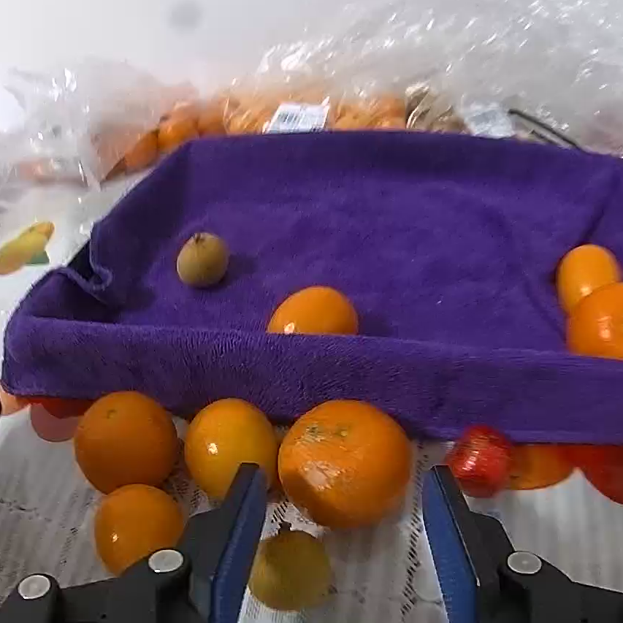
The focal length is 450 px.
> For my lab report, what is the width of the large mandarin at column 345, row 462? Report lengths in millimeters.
About 42 mm.
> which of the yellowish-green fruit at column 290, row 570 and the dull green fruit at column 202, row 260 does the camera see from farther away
The dull green fruit.
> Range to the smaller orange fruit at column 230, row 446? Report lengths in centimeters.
About 13.5 cm.
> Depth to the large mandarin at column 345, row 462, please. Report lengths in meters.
About 0.125 m.
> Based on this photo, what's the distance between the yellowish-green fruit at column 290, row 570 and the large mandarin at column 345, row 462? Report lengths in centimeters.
About 3.5 cm.
